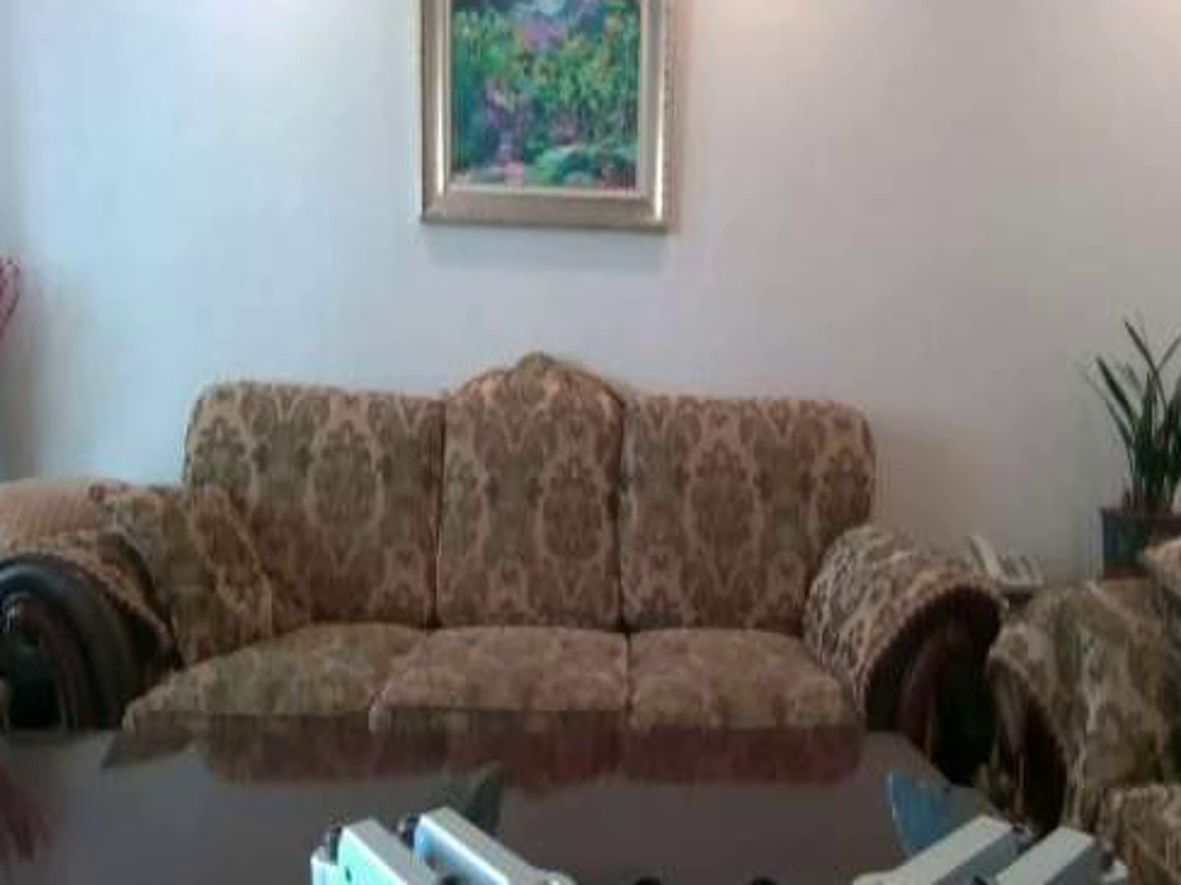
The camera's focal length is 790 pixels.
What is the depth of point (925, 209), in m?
2.648
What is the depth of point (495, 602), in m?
2.318
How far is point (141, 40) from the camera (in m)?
2.530
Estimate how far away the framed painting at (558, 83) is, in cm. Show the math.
Real size ≈ 80.7 cm
Edges: (424, 82), (674, 84)
Apparent size = √((674 - 424)² + (84 - 82)²) = 250 px
Distance from the camera = focal length · real size / apparent size = 790 · 80.7 / 250 = 255.0 cm
